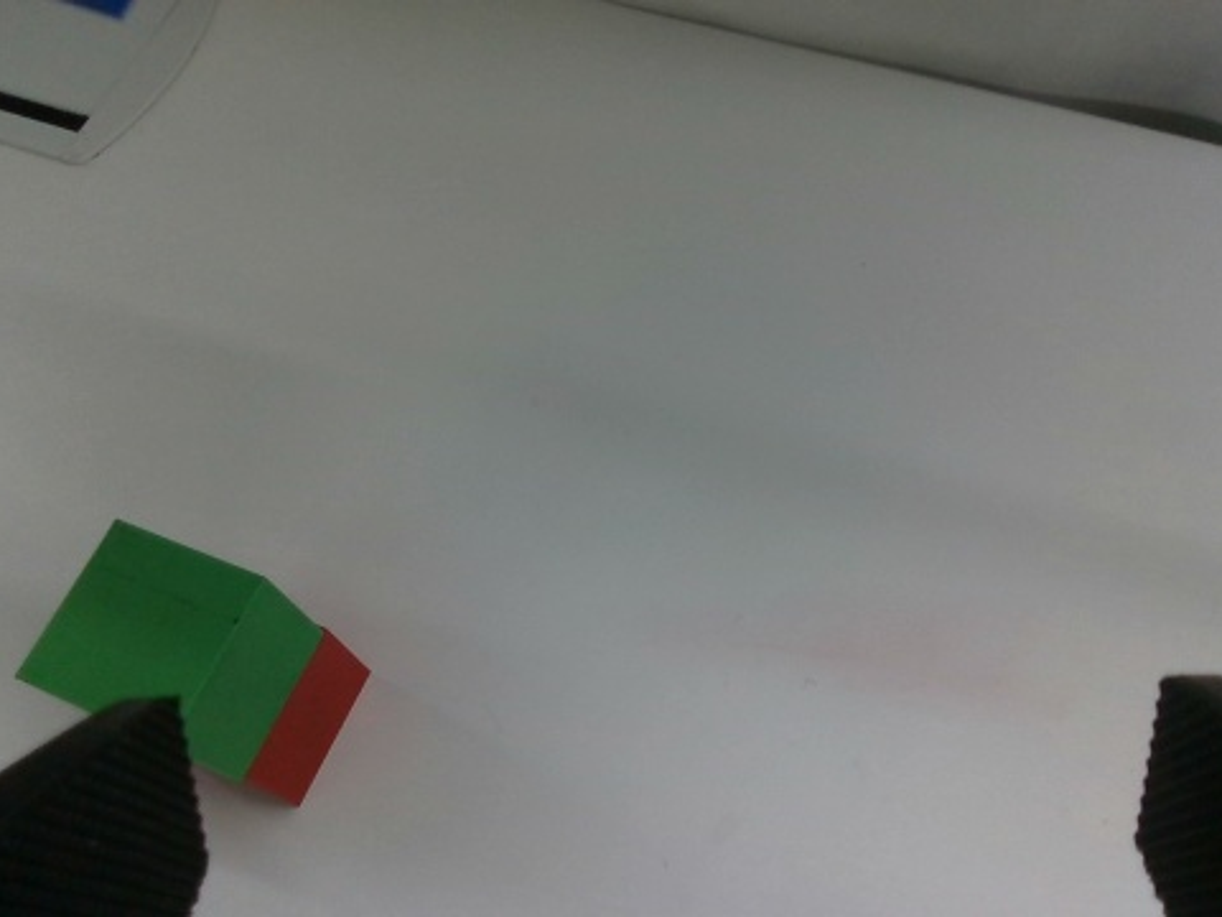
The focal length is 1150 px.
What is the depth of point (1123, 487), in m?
0.418
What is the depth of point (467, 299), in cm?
47.9
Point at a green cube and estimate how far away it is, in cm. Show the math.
Location: (174, 625)
Opposite edges: (69, 593), (286, 696)
Apparent size = sqrt((286 - 69)**2 + (696 - 593)**2) = 240 px
Actual size ~ 6.8 cm
Depth = focal length * actual size / apparent size = 1150 * 6.8 / 240 = 32.6 cm
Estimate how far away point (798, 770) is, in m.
0.382
